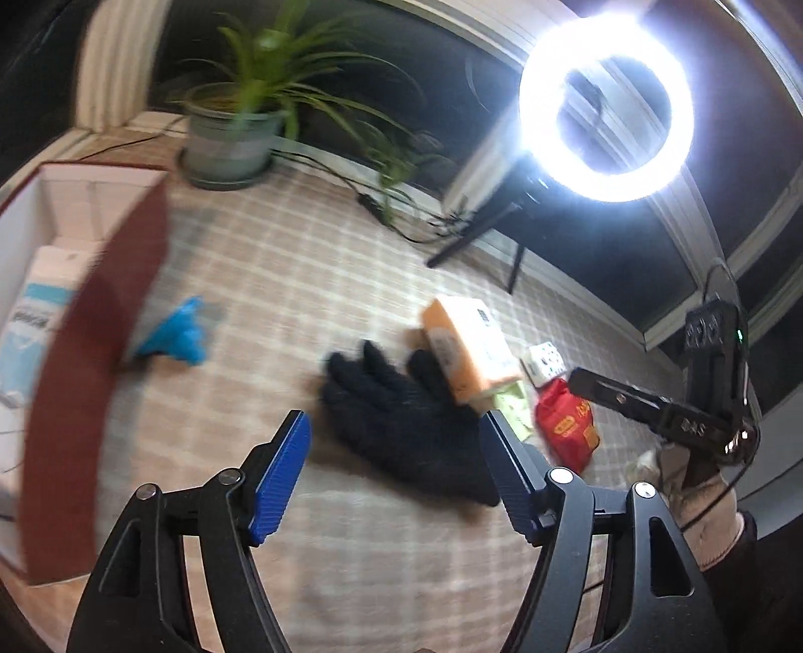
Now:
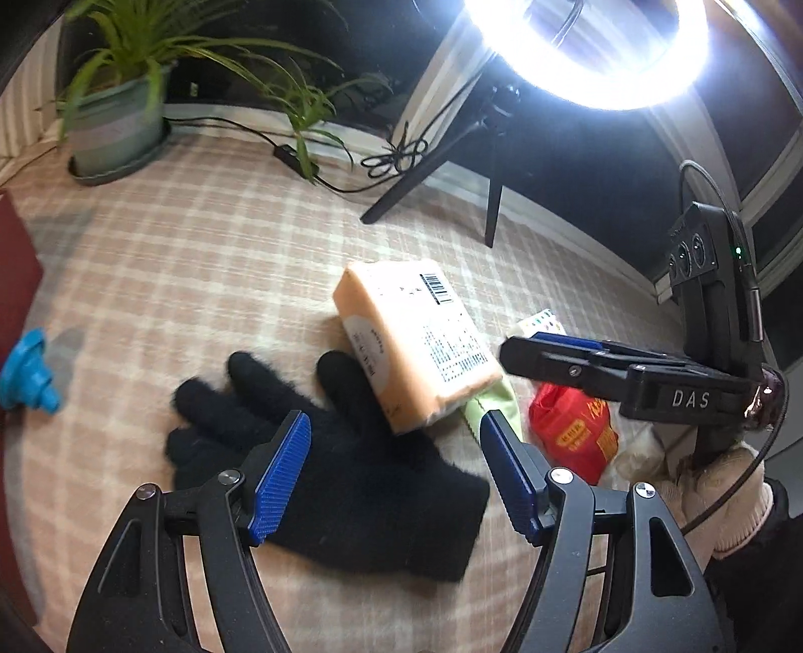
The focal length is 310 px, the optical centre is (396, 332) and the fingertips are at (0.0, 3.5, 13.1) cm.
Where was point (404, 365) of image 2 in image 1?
[470, 361]
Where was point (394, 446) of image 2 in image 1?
[456, 412]
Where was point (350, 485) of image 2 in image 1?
[431, 432]
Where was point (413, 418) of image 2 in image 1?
[472, 394]
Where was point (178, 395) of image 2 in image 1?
[330, 362]
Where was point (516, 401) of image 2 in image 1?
[527, 399]
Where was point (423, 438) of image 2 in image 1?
[472, 410]
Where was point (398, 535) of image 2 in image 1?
[460, 467]
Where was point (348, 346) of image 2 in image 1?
[429, 347]
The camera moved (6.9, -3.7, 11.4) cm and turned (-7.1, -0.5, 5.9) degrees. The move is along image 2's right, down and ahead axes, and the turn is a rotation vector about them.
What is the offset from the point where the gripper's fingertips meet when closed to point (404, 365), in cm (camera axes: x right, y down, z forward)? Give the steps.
Same point in image 1: (470, 361)
Lens distortion: small
Corrected for the turn = (470, 361) rotated by (7.1, 0.5, -5.9) degrees = (473, 315)
Parallax in x = 473 - 404 = 69 px
Pixels from centre = 473 - 396 = 77 px
Depth = (focal length * move right - pixels from centre * move ahead) / parallax = (310 * 6.9 - 77 * 11.4) / 69 = (2139 - 877.8) / 69 = 1261.2 / 69 = 18.3 cm
Right of the camera = (x - centre x) * depth / focal length = (404 - 396) * 18.3 / 310 = 0.5 cm
Down from the camera = (y - centre y) * depth / focal length = (365 - 332) * 18.3 / 310 = 1.9 cm
From the fingertips = (right, down, depth) - fingertips = (0.5, 1.9, 18.3) - (0.0, 3.5, 13.1) = (0.5, -1.6, 5.2) cm
Between the fingers? no
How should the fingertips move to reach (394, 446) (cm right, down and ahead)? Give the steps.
Same point in image 1: (456, 412)
Lens distortion: small
Corrected for the turn = (456, 412) rotated by (7.1, 0.5, -5.9) degrees = (463, 366)
Parallax in y = 366 - 446 = -80 px
Pixels from centre = 366 - 332 = 34 px
Depth = (focal length * move down - pixels from centre * move ahead) / parallax = (310 * (-3.7) - 34 * 11.4) / (-80) = (-1147 - 387.6) / (-80) = -1534.6 / (-80) = 19.2 cm
Right of the camera ~ -0.1 cm
Down from the camera ~ 7.4 cm
From the fingertips = (right, down, depth) - fingertips = (-0.1, 7.4, 19.2) - (0.0, 3.5, 13.1) = (-0.1, 3.9, 6.1) cm
Between the fingers? no
